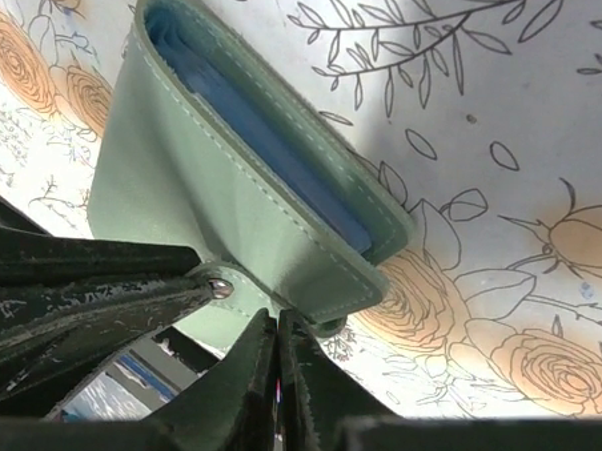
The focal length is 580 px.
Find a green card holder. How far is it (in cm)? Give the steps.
Position in the image: (187, 190)
Edges: (118, 78), (340, 321)
Size in pixels = sqrt((340 - 118)**2 + (321 - 78)**2) = 329 px
Actual size ~ 7.5 cm
Depth = focal length * actual size / size in pixels = 580 * 7.5 / 329 = 13.2 cm
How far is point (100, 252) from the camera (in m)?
0.13
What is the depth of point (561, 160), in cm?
9.0
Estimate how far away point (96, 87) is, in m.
0.17
